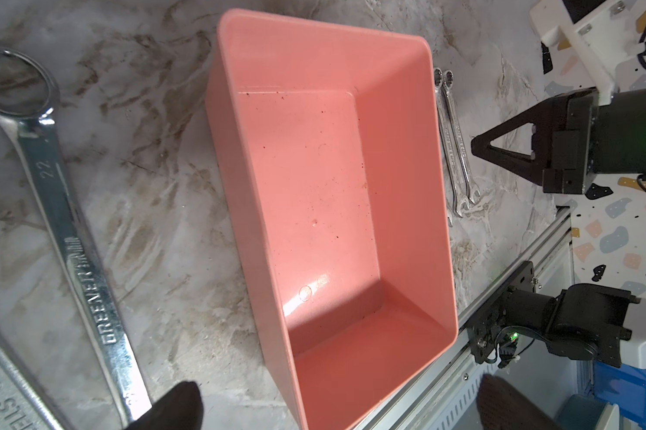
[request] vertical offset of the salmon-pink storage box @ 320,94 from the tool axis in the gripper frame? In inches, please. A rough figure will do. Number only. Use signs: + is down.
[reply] -3
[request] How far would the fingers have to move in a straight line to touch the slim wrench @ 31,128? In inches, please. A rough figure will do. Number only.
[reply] 8
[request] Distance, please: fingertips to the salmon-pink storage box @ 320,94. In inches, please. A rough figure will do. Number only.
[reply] 9
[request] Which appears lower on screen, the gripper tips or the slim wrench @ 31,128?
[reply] the gripper tips
